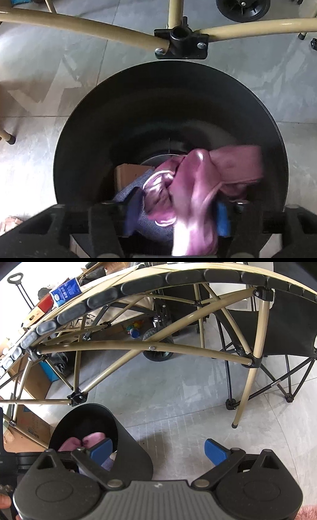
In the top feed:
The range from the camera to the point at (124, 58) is 0.598m.
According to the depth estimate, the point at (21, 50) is 0.645m from the camera.
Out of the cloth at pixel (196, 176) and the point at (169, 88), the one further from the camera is the point at (169, 88).
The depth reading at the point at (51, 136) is 0.515m.
